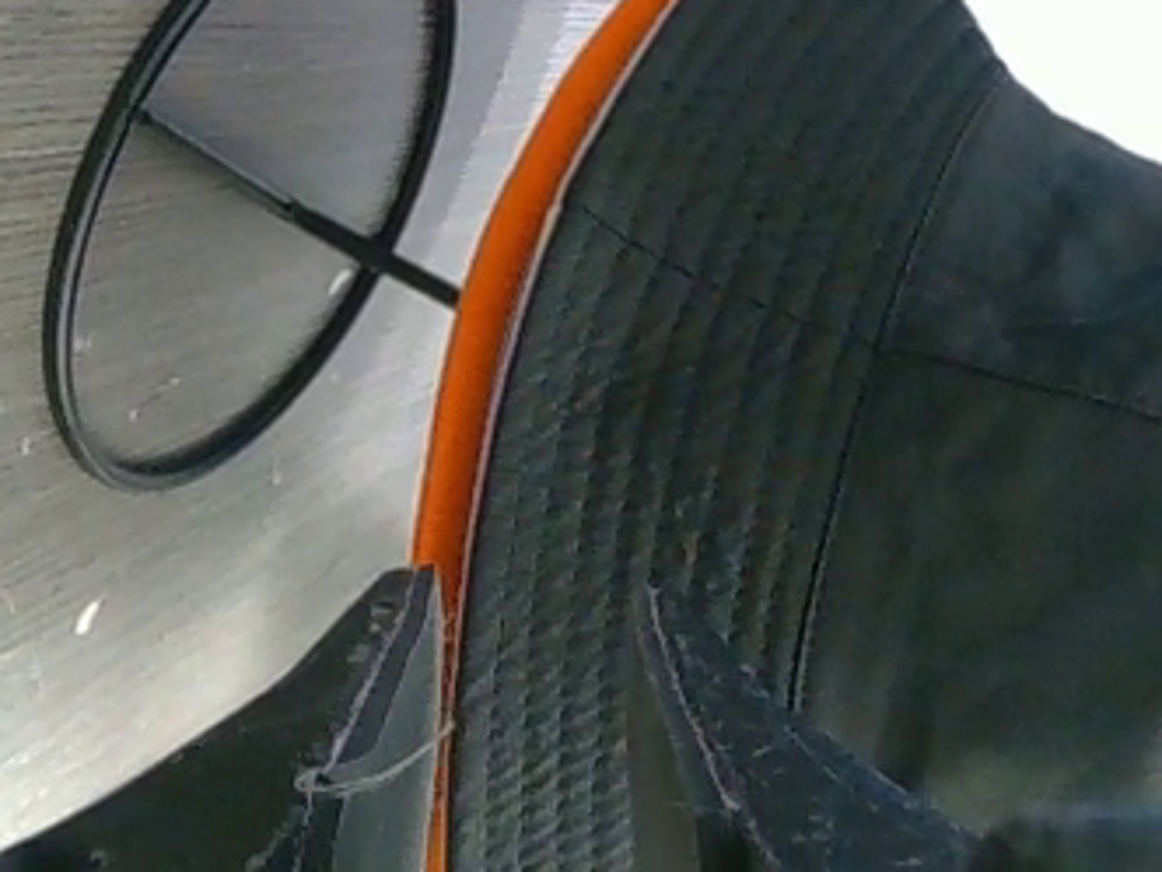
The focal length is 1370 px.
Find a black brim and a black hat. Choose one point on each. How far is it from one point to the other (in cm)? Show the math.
Black brim: at (722, 271), depth ~ 21.4 cm
Black hat: at (1062, 474), depth ~ 21.1 cm
Gap in the image plane ~ 6.1 cm
Depth gap = 21.4 - 21.1 = 0.3 cm
Total distance = sqrt(gap in the image plane**2 + depth gap**2) = sqrt(6.1**2 + 0.3**2) = 6.1 cm
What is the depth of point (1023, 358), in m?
0.215
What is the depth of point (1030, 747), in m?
0.208
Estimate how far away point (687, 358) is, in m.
0.212
